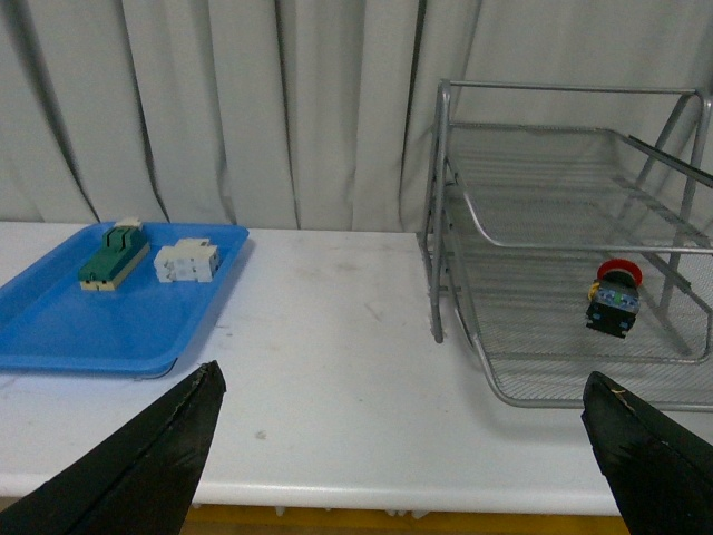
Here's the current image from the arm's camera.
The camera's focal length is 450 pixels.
more distant: the rack at column 442, row 201 or the green block at column 113, row 254	The green block
the white block at column 186, row 262 est. width	86 mm
est. distance the rack at column 442, row 201 to the green block at column 113, row 254	458 mm
the white block at column 186, row 262 range from camera	597 mm
